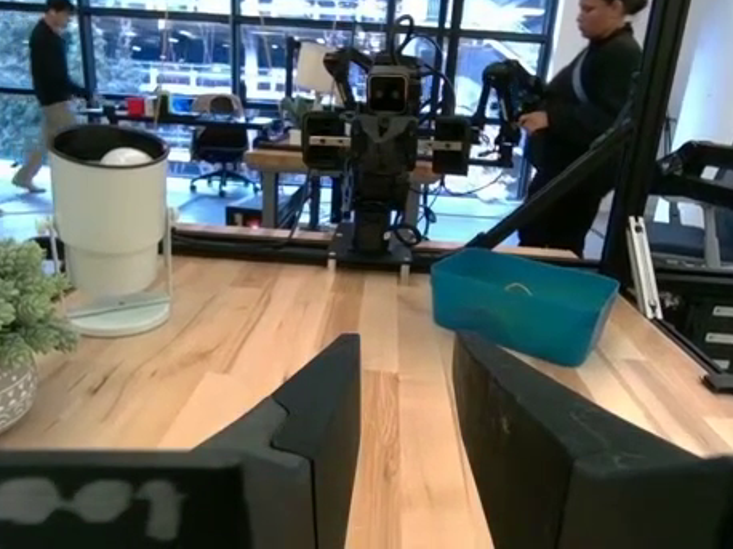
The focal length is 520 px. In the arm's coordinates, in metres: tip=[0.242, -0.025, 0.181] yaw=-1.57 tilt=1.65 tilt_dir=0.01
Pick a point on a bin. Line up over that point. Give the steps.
Bin: pixel (522, 303)
Spot straight below the gripper: below the image
Gap right in the image ~ 0.158 m
Gap up in the image ~ 0.399 m
Image right, in the arm's axes = (cos(yaw), sin(yaw)) = (cos(-1.57), sin(-1.57)) = (0.001, -1.000)
Image up, in the arm's axes = (-sin(yaw), cos(yaw)) = (1.000, 0.001)
Move = gap right * image right + gap up * image up = 0.158 * (0.001, -1.000) + 0.399 * (1.000, 0.001) = (0.399, -0.158) m
Goal = tip + move = (0.242, -0.025) + (0.399, -0.158) = (0.641, -0.183) m
Length of the move = sqrt(0.399**2 + (-0.158)**2) = 0.429 m
Lined up to begin with (within 0.02 m)? 0.429 >= 0.02, so no
